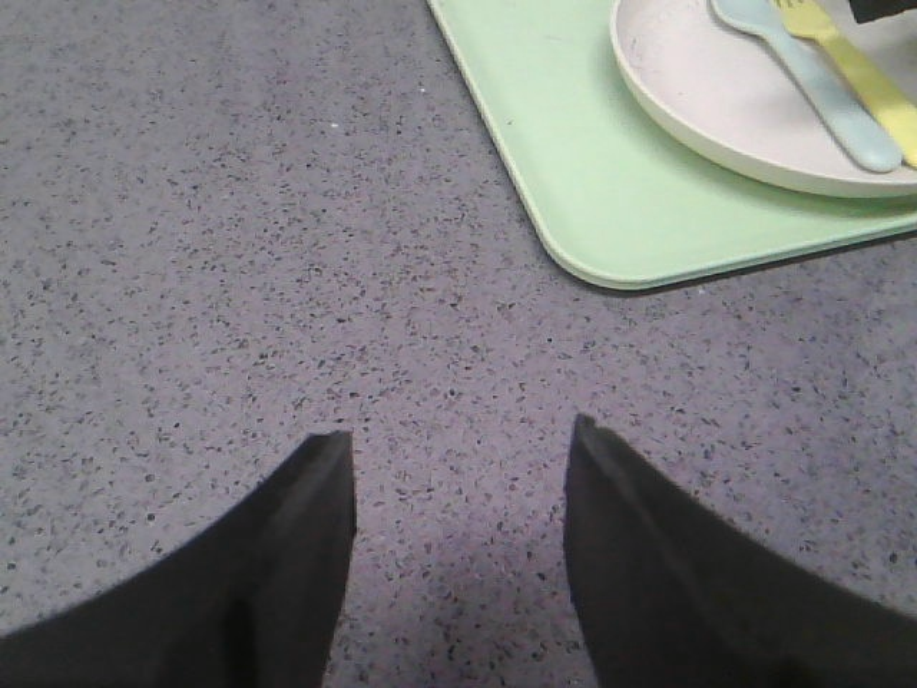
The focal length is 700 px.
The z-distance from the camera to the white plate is 36 centimetres.
